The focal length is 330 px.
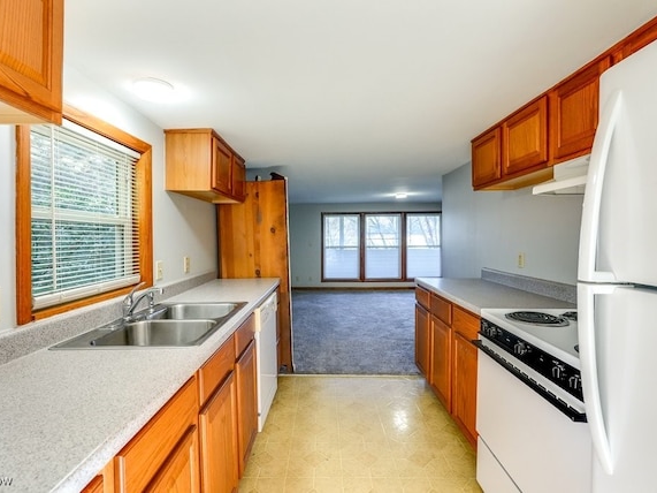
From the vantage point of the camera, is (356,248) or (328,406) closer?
(328,406)

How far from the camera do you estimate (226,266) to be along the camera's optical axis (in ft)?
10.5

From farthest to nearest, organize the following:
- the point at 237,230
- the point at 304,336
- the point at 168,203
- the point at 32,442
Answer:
the point at 304,336 > the point at 237,230 > the point at 168,203 > the point at 32,442

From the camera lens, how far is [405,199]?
727 centimetres

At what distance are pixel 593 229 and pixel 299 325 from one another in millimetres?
4325

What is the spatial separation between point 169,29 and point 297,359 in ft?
10.1

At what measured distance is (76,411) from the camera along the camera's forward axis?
0.76m

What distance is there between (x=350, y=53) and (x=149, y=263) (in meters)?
1.61

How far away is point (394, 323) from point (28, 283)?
14.6 feet

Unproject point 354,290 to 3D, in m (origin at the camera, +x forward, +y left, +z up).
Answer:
(7.69, -0.60, -1.03)

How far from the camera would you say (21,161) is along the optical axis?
3.66 feet

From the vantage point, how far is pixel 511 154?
2.14m

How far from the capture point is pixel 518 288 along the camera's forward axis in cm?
254

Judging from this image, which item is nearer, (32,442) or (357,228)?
(32,442)

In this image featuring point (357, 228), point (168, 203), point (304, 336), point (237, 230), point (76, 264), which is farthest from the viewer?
point (357, 228)

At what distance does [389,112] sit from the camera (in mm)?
2028

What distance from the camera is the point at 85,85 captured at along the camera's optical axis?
4.84 feet

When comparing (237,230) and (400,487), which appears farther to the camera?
(237,230)

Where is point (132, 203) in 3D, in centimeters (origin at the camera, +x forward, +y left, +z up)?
(192, 117, 26)

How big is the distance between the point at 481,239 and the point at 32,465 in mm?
3370

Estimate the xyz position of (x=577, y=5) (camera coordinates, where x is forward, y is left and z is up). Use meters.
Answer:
(1.12, -0.82, 0.80)

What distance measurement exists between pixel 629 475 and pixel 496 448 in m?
0.87

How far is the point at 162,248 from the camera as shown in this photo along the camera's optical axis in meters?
2.17
